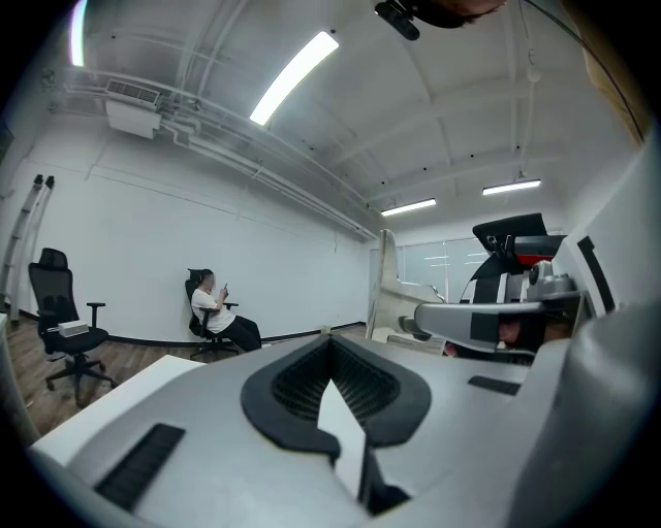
Input: Tell me the distance from the camera to the seated person @ (223, 320). Use centimeters. No need to be exact. Spell it out.
Output: one hundred sixty-one centimetres
Input: Checking: how far is the seated person @ (223, 320) from the point at (317, 259), in centimeters? No need to be exact. Spell it out.
Output: two hundred thirty-seven centimetres
Input: What is the distance between the camera and the point at (283, 286), in centimeters? No need to be exact. Spell it out.
Output: two hundred ninety-one centimetres
Input: Which of the point at (304, 178) and the point at (362, 296) is at the front, depth-wise?
Output: the point at (304, 178)
Input: How far away does the point at (376, 146) sit from the point where this was shot, in centimeters? No need to be exact. Spell it out.
Output: two hundred sixty centimetres
Input: Could you work out the distance between the point at (284, 236) and the point at (376, 146), in centimeters? No need to be exact. Spell it out.
Output: two hundred fifty-seven centimetres
Input: What is the distance between the point at (283, 286) and the point at (362, 296), measured point to point, in centimeters? No need to be exact. Spell it out.
Output: two hundred ninety-one centimetres
Input: What's the front-to-back distance from the point at (258, 160) to the point at (317, 259), relative to the camera, in centimeters? No need to be exact. Spell it out.
Output: one hundred thirty-seven centimetres
